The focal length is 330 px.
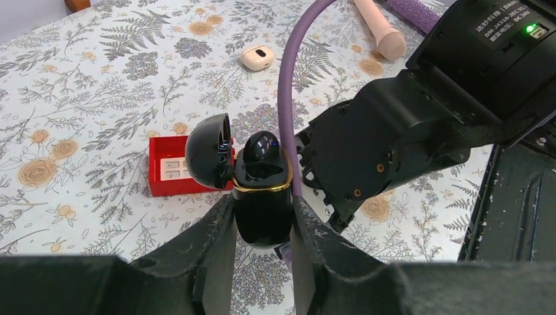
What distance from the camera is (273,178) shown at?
4.49 inches

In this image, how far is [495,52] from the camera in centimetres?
18.7

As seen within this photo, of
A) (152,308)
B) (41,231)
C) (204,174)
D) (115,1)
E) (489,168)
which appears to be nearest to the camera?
(152,308)

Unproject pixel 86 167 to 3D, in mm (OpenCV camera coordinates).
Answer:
(-231, 12, 388)

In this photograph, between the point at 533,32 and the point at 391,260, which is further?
the point at 391,260

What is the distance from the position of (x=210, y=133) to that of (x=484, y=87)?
6.67 inches

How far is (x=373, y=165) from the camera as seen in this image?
180 millimetres

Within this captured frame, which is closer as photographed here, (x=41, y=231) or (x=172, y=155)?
(x=41, y=231)

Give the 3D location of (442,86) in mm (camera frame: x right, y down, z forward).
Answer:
(104, -45, 211)

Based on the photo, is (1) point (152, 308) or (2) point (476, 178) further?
(2) point (476, 178)

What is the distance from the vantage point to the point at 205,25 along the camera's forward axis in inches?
23.53

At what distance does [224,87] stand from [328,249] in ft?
1.487

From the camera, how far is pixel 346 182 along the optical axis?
19.4 cm

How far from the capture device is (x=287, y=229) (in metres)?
0.123

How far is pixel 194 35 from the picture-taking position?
0.574m

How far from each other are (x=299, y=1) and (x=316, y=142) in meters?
0.594

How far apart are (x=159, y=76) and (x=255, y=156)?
0.443 m

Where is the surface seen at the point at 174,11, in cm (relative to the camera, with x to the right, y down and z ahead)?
(-19.4, -27.1, 60.8)

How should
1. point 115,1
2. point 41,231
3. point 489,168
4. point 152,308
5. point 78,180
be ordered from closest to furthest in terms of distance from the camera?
1. point 152,308
2. point 41,231
3. point 78,180
4. point 489,168
5. point 115,1

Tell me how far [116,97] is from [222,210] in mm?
411

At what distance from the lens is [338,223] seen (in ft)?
0.941

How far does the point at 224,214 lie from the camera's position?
0.116 m

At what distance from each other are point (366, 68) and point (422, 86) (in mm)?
419
